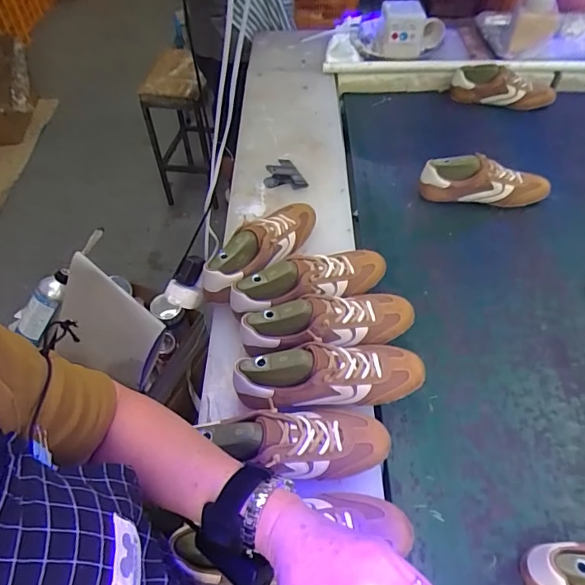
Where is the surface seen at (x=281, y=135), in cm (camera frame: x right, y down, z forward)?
(-2.8, -39.0, 114.9)

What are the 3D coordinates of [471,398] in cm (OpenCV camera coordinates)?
(27.3, 16.2, 70.6)

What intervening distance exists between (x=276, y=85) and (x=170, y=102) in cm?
76.3

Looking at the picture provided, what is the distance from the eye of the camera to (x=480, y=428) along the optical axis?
676 millimetres

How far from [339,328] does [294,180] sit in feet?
1.393

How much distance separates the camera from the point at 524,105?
1199 millimetres

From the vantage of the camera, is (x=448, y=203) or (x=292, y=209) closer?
(x=292, y=209)

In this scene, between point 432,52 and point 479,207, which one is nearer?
point 479,207

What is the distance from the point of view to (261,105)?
4.057ft

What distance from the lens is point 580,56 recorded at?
49.42 inches

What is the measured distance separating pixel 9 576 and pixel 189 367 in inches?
45.62

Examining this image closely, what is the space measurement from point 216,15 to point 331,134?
58.7 cm

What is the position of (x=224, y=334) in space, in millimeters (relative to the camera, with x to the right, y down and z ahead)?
(-106, 65, 720)

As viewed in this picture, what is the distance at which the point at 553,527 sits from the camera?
590 millimetres

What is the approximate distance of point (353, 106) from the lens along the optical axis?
4.219ft

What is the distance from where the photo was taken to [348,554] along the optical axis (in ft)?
0.999

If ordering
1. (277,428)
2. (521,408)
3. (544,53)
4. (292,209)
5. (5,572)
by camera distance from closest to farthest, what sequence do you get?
1. (5,572)
2. (277,428)
3. (521,408)
4. (292,209)
5. (544,53)

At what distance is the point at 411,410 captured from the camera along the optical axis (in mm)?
688

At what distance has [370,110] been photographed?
4.168ft

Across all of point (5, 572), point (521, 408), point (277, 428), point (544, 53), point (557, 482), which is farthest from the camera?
point (544, 53)

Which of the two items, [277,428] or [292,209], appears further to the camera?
[292,209]

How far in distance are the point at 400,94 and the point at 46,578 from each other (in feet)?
4.338

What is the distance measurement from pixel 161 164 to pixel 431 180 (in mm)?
1493
